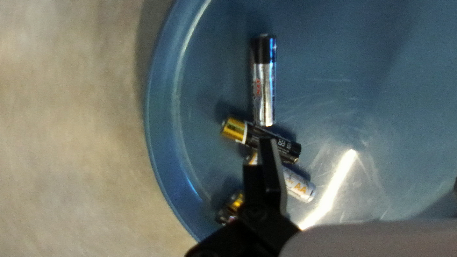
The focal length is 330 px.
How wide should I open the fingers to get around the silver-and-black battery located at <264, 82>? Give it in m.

0.013 m.

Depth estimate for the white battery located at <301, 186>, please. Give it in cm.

21.2 cm.

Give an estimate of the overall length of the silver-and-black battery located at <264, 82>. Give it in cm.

5.1 cm.

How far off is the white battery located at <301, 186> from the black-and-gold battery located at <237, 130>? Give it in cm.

5.7 cm.

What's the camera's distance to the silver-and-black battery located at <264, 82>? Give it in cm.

18.7 cm.

